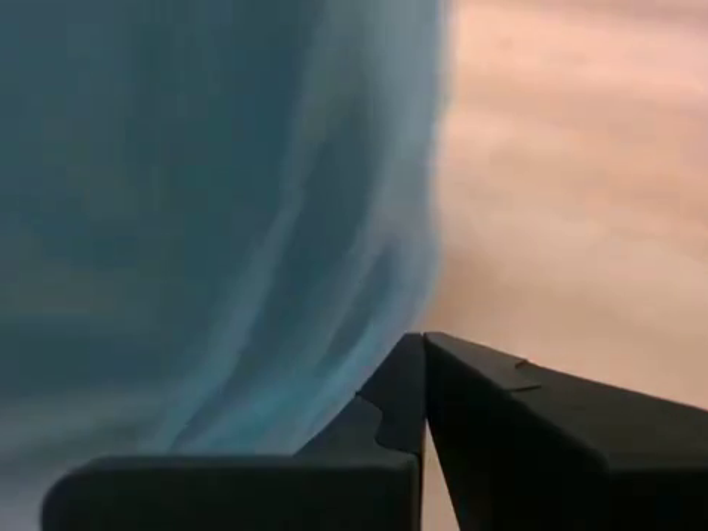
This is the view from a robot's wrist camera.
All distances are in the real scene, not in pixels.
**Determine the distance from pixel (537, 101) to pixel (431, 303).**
148 millimetres

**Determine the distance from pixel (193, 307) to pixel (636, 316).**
187 millimetres

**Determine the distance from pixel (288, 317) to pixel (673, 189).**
206 millimetres

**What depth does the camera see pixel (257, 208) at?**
158 millimetres

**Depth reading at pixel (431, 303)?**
240 millimetres

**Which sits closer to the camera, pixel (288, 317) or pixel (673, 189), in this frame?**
pixel (288, 317)

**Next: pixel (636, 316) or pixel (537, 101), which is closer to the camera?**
pixel (636, 316)

